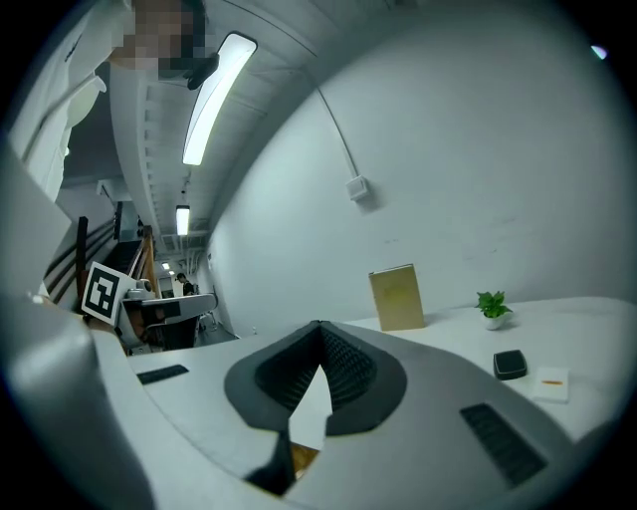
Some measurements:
Locate a tan book and estimate the distance from the camera (meters).
=> 397,298, 0.479 metres
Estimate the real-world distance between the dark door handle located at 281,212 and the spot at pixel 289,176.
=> I don't see the dark door handle anywhere in the frame.
What depth does the camera see the spot at pixel 248,152 at?
=> About 1.426 metres.
